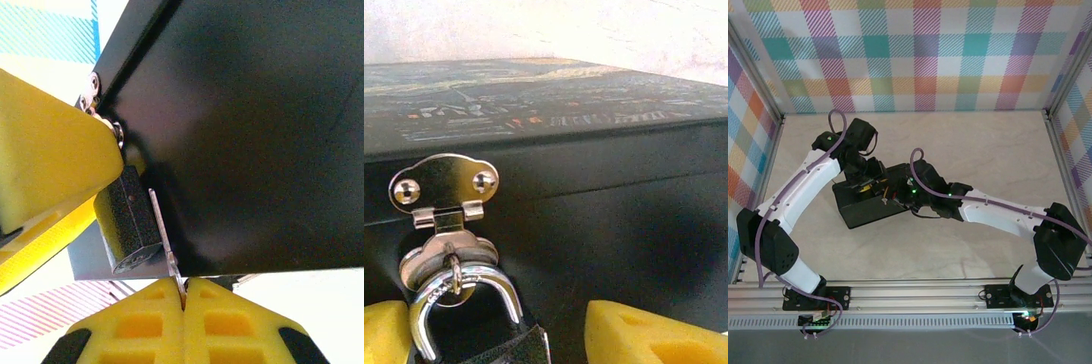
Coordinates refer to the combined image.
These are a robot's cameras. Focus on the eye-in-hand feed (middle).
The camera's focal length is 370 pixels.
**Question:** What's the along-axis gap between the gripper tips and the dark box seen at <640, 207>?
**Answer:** About 1.9 centimetres

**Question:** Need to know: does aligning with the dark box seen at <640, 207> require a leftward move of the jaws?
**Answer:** No

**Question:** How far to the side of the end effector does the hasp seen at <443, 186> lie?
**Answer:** Left 1.1 centimetres

